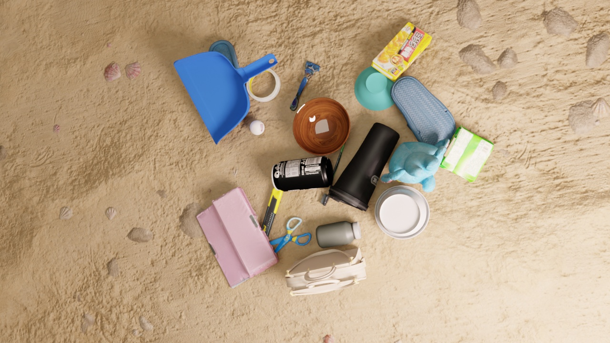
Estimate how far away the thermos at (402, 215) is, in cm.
99.7
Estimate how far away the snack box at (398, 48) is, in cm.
109.6
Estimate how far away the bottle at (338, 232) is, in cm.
111.0
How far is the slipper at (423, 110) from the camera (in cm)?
108.0
